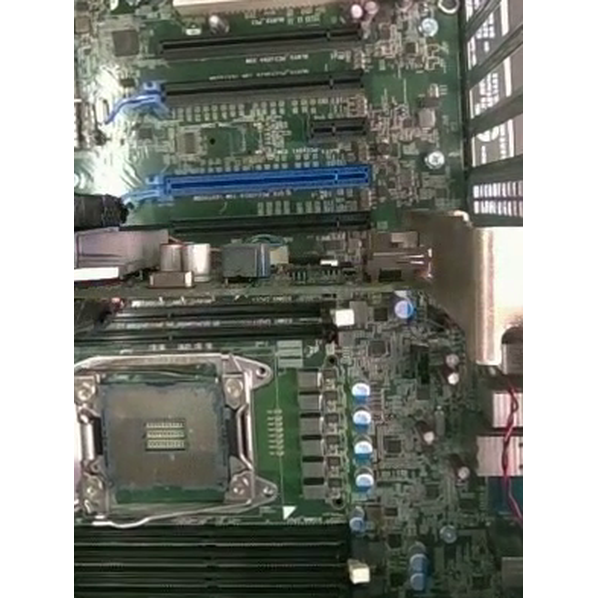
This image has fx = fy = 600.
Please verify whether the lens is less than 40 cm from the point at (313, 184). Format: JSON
{"result": true}
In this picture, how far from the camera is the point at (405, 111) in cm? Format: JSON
{"result_cm": 26.0}
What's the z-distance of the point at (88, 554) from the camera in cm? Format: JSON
{"result_cm": 29.5}
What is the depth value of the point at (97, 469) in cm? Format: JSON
{"result_cm": 29.1}
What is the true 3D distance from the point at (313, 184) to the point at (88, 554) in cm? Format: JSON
{"result_cm": 20.4}
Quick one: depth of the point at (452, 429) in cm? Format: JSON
{"result_cm": 28.0}
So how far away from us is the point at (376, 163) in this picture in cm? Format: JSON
{"result_cm": 26.4}
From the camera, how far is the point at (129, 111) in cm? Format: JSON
{"result_cm": 26.5}
